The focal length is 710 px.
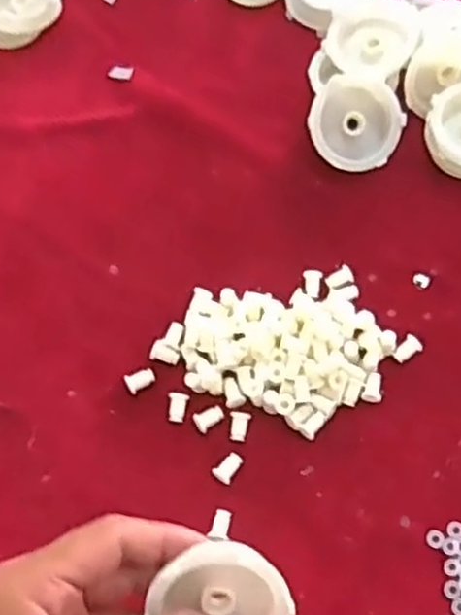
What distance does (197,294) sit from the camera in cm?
43.9

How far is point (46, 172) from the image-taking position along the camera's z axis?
0.488 m

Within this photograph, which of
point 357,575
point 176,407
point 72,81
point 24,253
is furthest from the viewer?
point 72,81

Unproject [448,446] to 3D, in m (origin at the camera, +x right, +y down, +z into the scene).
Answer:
(0.125, 0.080, 0.397)

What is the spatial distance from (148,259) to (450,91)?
220 millimetres

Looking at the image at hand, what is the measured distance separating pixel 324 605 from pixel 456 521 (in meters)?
0.086

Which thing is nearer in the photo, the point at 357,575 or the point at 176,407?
the point at 357,575

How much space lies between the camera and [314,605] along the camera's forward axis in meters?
0.368

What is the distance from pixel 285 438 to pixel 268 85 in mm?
251

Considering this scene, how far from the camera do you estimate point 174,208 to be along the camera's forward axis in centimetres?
47.5

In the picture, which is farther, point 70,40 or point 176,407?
point 70,40

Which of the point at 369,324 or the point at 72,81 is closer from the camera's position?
the point at 369,324

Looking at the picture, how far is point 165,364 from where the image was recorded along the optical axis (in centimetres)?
42.5

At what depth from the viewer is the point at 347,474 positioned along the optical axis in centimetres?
39.7

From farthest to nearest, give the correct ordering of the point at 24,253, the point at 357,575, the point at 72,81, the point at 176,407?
1. the point at 72,81
2. the point at 24,253
3. the point at 176,407
4. the point at 357,575

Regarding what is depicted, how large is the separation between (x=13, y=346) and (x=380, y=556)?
0.251 m

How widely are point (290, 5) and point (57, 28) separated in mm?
166

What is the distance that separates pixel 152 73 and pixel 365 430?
292 mm

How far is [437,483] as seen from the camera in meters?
0.389

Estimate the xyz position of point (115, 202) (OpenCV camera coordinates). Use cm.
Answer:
(-7.4, -6.7, 47.8)

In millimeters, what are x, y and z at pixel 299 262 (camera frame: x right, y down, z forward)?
(43, -27, 445)

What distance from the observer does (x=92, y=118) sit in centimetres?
50.6

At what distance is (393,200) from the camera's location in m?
0.461
